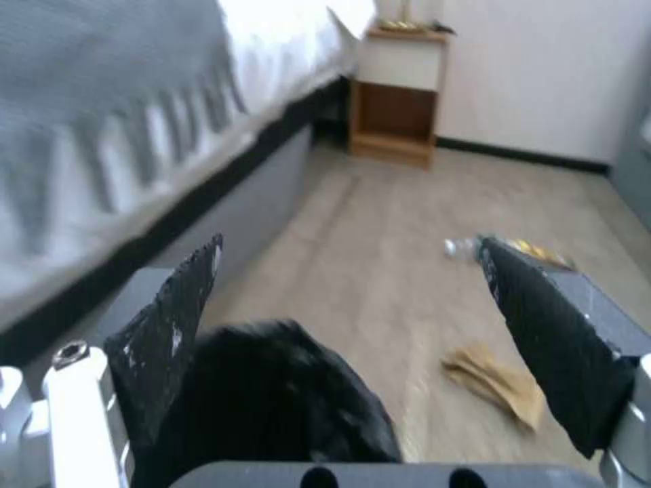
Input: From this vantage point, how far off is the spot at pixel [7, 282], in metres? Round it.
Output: Somewhere near 0.32 m.
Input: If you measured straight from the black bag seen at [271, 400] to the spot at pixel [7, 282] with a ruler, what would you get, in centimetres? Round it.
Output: Roughly 27 cm in a straight line.
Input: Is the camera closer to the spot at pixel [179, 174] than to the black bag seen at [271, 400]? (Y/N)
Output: N
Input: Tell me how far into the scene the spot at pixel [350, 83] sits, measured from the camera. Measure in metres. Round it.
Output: It's 1.60 m away.
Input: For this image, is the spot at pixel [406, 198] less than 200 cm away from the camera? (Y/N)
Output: Y
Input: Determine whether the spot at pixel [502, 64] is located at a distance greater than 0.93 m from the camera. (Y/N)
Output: Y
